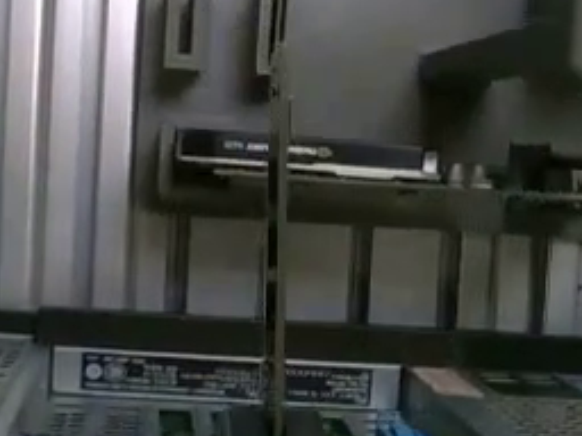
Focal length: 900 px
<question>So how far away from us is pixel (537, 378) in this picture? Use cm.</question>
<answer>38 cm</answer>
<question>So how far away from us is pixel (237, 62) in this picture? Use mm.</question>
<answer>369 mm</answer>
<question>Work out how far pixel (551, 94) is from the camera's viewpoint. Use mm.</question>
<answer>393 mm</answer>
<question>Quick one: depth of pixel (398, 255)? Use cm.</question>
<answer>40 cm</answer>
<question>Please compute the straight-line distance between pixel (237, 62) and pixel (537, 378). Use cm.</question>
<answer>18 cm</answer>
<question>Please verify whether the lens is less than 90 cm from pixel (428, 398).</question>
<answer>Yes</answer>
